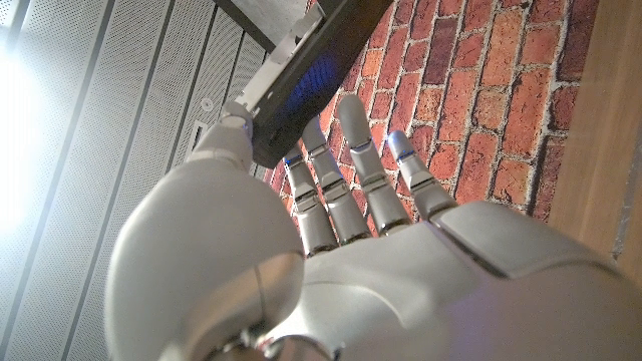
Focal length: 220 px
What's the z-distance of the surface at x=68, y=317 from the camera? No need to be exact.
36 in
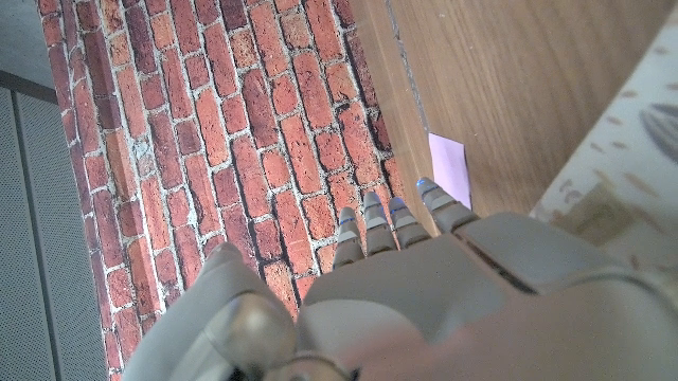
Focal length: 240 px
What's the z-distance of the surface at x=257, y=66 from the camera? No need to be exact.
23 in
